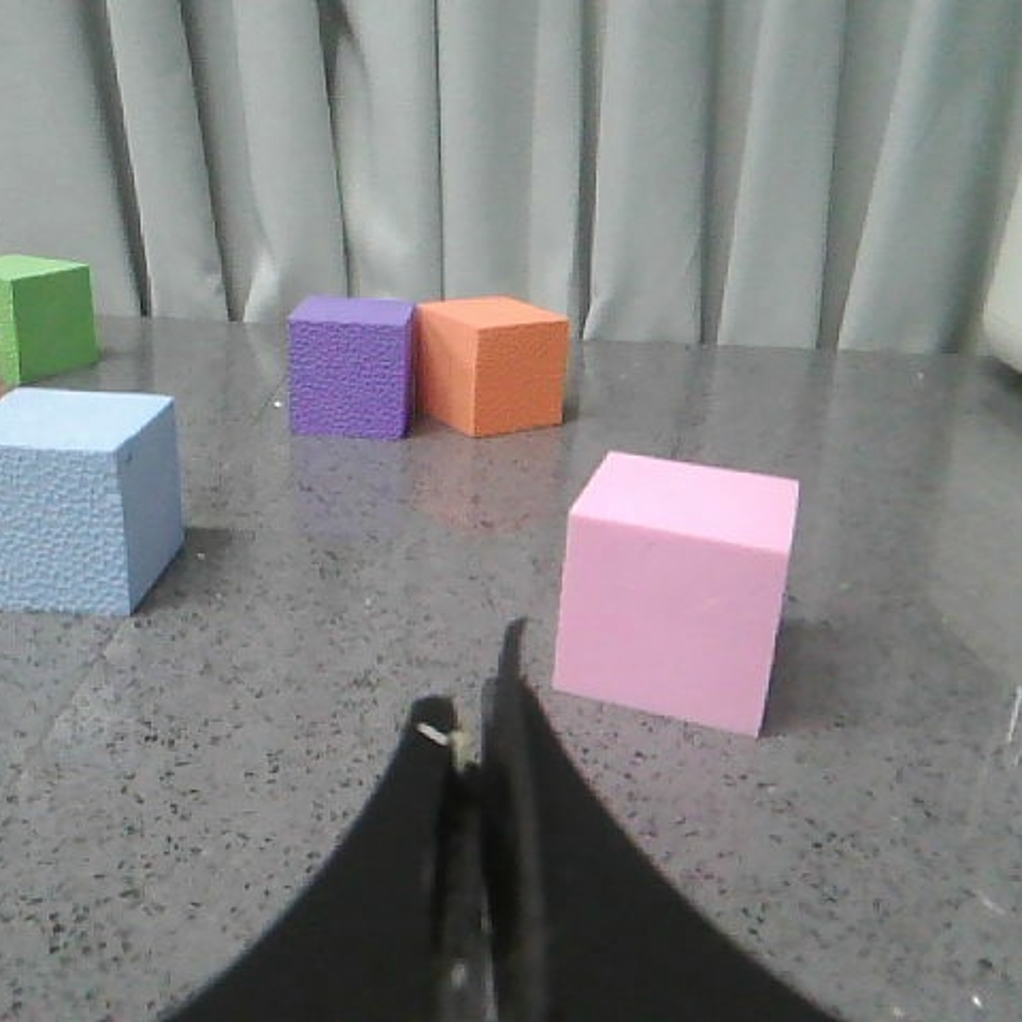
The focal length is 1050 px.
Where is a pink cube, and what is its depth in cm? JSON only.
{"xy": [680, 548], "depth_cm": 29.5}
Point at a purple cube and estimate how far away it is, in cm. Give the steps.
Position in the image: (348, 341)
Opposite edges: (349, 435), (352, 298)
Apparent size = √((352 − 349)² + (435 − 298)²) = 137 px
Physical size ≈ 7.4 cm
Depth = focal length × physical size / apparent size = 1050 × 7.4 / 137 = 56.7 cm
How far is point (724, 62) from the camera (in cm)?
71.5
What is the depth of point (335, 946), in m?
0.070
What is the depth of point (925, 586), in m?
0.406
